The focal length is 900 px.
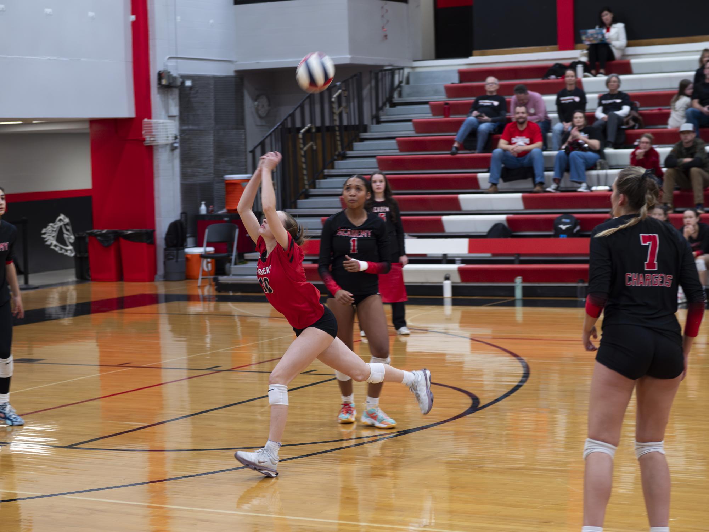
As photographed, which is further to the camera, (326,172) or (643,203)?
(326,172)

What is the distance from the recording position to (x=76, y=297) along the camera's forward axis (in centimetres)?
1495

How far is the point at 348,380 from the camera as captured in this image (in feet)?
20.5

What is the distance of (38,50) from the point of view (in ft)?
48.3

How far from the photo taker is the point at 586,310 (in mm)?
3740

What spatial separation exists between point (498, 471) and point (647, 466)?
1573 millimetres

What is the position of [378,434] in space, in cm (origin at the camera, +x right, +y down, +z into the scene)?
(16, 113, 605)

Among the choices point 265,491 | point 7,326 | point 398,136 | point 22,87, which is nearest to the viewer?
point 265,491

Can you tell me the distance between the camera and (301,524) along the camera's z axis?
172 inches

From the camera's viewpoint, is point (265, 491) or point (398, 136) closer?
point (265, 491)

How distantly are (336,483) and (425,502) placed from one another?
58 centimetres

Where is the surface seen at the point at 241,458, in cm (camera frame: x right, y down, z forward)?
(-64, 109, 511)

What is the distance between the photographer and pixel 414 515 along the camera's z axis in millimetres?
4441

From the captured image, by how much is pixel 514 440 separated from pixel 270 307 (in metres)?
7.52

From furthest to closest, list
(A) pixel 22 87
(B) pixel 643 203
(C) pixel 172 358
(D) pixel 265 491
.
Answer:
(A) pixel 22 87 > (C) pixel 172 358 > (D) pixel 265 491 > (B) pixel 643 203

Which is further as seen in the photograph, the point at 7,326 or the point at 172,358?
the point at 172,358

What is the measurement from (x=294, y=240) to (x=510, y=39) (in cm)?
1449

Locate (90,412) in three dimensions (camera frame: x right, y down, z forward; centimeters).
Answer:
(-206, 114, 704)

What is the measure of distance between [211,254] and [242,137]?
3.86 meters

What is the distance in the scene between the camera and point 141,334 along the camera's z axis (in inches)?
430

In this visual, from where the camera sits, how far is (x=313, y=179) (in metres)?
16.8

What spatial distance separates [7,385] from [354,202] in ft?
9.60

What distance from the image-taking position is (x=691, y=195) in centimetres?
1340
